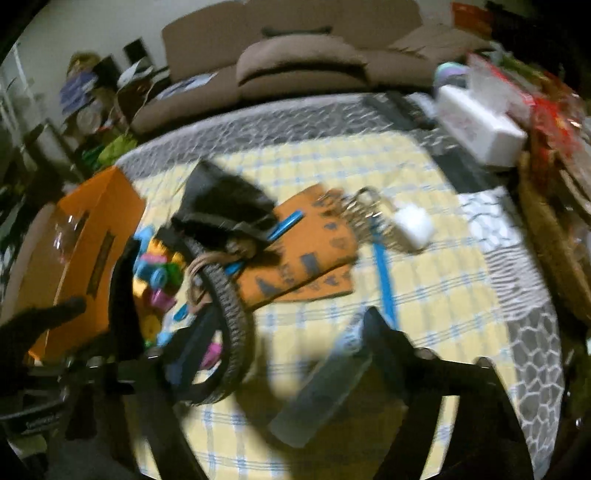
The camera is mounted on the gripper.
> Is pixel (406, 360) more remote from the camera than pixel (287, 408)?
no
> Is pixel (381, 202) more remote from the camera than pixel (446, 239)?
yes
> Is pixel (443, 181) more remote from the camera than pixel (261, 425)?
yes
